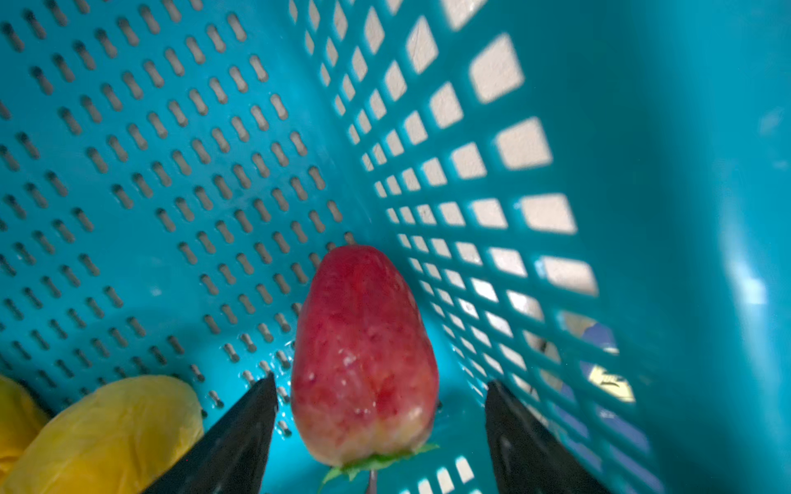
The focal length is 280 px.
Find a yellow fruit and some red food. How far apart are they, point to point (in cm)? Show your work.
Yellow fruit: pixel (113, 441), depth ≈ 9.1 cm
Red food: pixel (363, 376), depth ≈ 8.5 cm
Difference across the image ≈ 8.6 cm
Depth difference = 9.1 − 8.5 = 0.6 cm
Straight-line distance = √(difference across the image² + depth difference²) = √(8.6² + 0.6²) = 8.6 cm
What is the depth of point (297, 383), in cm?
9.0
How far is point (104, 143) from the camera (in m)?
0.108
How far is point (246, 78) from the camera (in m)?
0.110
